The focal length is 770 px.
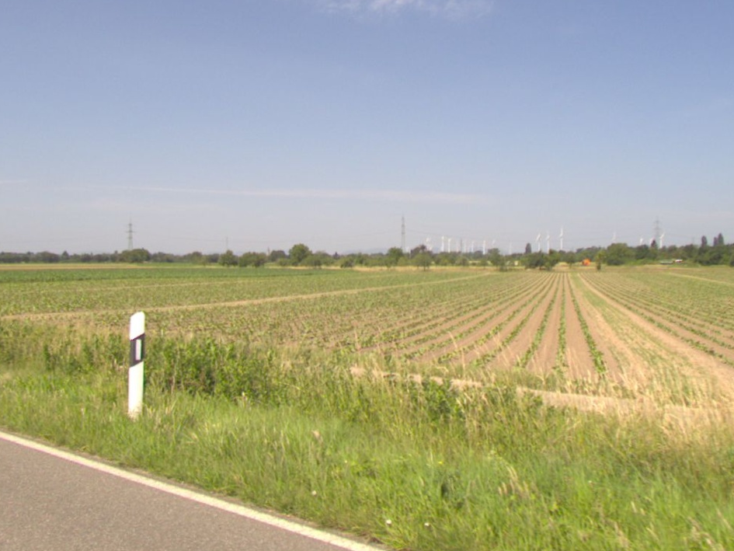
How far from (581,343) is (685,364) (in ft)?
21.6

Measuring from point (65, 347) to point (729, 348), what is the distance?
19861 millimetres

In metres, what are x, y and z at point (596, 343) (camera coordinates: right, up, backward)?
(7.46, -2.13, -25.84)

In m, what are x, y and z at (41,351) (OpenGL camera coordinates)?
(-4.61, -1.05, -10.81)

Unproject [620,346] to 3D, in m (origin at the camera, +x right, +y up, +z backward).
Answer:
(7.96, -2.16, -25.02)

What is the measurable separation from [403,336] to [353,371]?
11407mm

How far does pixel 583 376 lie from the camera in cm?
1577

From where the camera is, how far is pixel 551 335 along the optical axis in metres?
29.4

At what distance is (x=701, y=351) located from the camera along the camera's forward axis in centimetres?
2331

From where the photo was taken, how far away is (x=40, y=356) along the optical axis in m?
10.3

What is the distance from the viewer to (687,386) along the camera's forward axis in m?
14.4

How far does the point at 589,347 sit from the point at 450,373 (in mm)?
11131

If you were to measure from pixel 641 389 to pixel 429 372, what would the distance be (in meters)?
3.69

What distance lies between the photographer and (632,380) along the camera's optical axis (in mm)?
15529

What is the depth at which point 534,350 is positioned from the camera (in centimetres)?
2201

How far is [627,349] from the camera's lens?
23.7 meters

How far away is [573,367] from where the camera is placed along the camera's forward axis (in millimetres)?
18127
